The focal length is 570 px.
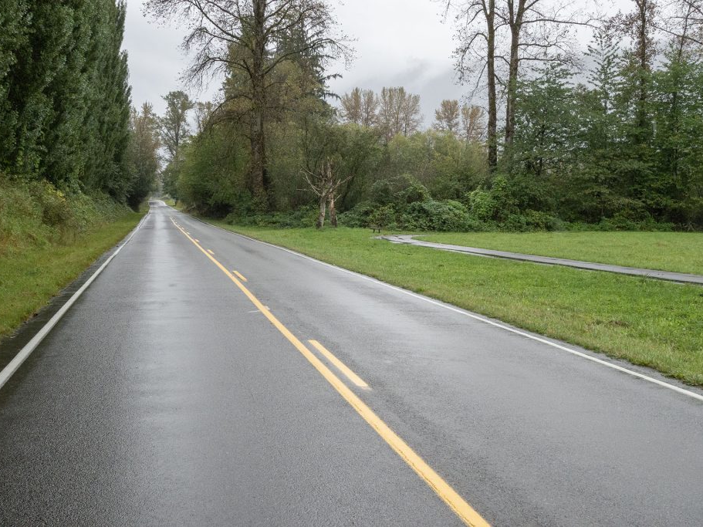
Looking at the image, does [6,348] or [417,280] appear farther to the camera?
[417,280]

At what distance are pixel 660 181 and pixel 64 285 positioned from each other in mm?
36482

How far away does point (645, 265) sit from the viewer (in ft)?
54.6

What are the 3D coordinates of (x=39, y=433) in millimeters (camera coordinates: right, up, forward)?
(-2485, -1354, 4597)

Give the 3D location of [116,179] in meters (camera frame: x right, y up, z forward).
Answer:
(-23.60, 8.44, 57.70)

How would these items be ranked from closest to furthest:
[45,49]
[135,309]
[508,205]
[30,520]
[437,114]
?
[30,520]
[135,309]
[45,49]
[508,205]
[437,114]

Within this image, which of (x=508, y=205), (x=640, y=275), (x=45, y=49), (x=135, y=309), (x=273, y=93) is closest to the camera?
(x=135, y=309)

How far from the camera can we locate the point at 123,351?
731 cm

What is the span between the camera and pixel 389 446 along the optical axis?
14.1ft

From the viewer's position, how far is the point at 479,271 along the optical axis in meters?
16.1

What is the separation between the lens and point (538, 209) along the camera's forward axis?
37093 millimetres

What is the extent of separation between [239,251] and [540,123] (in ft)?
80.1

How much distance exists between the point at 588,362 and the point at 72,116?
89.6 feet

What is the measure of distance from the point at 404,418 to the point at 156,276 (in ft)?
37.5

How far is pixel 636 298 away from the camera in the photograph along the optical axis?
11.8 m

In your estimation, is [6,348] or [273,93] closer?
[6,348]

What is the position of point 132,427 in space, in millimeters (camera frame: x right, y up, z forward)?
(-1793, -1346, 4706)

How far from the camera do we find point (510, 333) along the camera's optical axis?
28.8ft

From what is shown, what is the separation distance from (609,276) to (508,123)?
27076 mm

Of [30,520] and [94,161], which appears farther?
[94,161]

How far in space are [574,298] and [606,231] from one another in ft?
80.6

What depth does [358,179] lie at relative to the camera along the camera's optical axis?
40716 mm

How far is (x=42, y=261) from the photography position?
53.6ft
